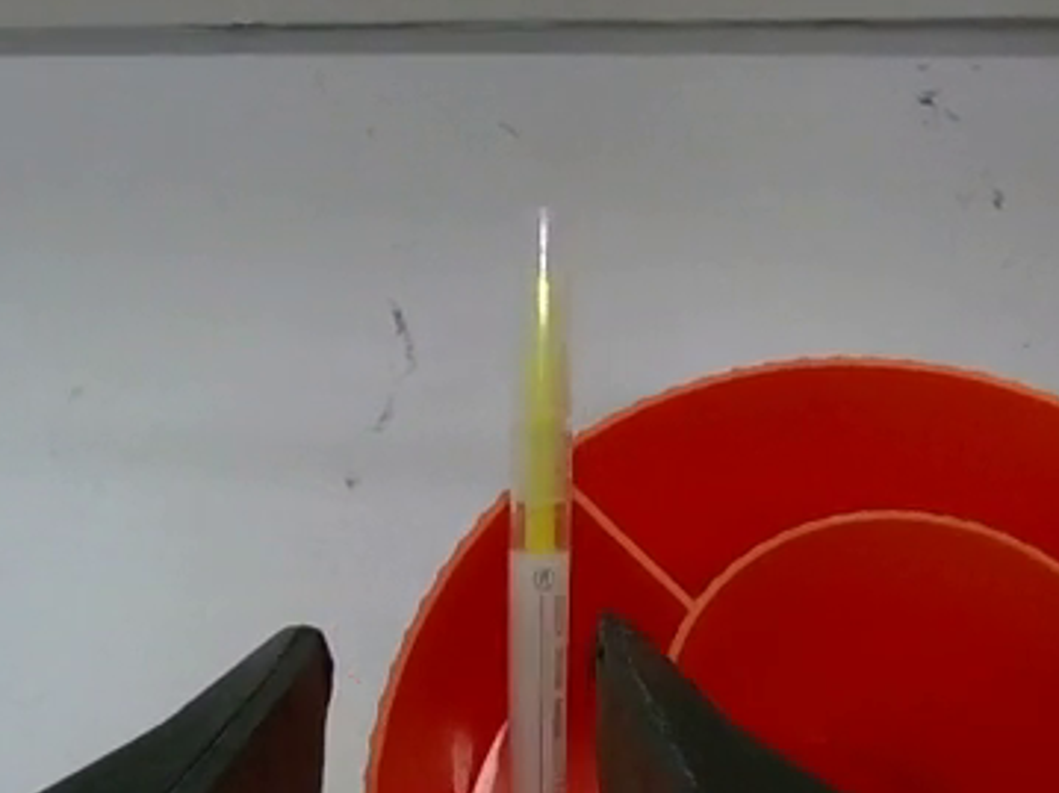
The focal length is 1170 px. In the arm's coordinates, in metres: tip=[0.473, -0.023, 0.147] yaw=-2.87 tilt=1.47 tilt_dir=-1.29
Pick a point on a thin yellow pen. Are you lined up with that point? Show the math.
Thin yellow pen: at (538, 579)
Spot straight below the gripper: (504, 784)
Gap right in the image ≈ 0.008 m
Gap up in the image ≈ 0.027 m
Image right, in the arm's axes = (cos(yaw), sin(yaw)) = (cos(-2.87), sin(-2.87)) = (-0.963, -0.268)
Image up, in the arm's axes = (-sin(yaw), cos(yaw)) = (0.268, -0.963)
Move = gap right * image right + gap up * image up = 0.008 * (-0.963, -0.268) + 0.027 * (0.268, -0.963) = (0.000, -0.028) m
Target = tip + move = (0.473, -0.023) + (0.000, -0.028) = (0.473, -0.051) m
Length of the move = sqrt(0.000^2 + (-0.028)^2) = 0.028 m
Lined up (within 0.02 m)? 0.028 >= 0.02, so no
